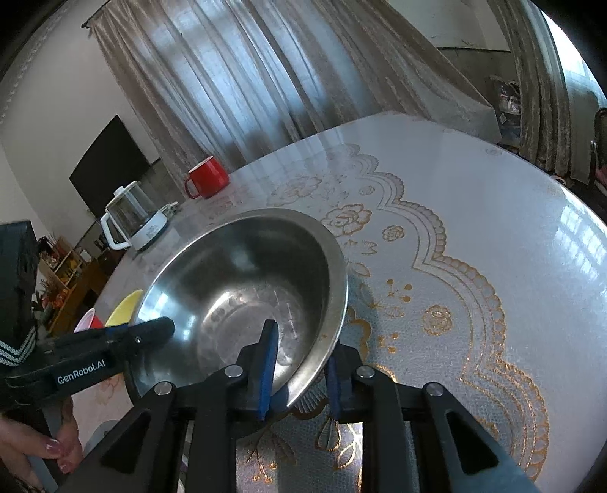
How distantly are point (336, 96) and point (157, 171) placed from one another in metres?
1.560

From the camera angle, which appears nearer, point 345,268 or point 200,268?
point 345,268

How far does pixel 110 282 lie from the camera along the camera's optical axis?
526 millimetres

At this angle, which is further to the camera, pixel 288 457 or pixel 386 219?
pixel 386 219

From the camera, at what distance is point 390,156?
302 millimetres

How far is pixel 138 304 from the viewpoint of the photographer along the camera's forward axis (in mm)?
164

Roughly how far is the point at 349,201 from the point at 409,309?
0.157 meters

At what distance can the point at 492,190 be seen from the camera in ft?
0.551

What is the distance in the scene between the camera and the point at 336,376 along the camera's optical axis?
0.255 feet

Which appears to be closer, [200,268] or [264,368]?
[264,368]

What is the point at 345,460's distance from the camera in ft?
0.288

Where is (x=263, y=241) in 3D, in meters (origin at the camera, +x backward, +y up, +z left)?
(-0.183, 0.019, 0.028)

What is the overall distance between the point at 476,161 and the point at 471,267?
0.184 meters

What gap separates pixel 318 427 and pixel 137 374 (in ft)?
0.415

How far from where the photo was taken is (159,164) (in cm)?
158.8

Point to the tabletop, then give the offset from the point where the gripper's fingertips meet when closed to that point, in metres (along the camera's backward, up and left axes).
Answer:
(474, 212), offset (-0.033, 0.083, -0.158)

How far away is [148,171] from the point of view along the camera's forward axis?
162.0cm

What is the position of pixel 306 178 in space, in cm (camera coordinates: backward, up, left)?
(-35.9, 14.0, -1.2)
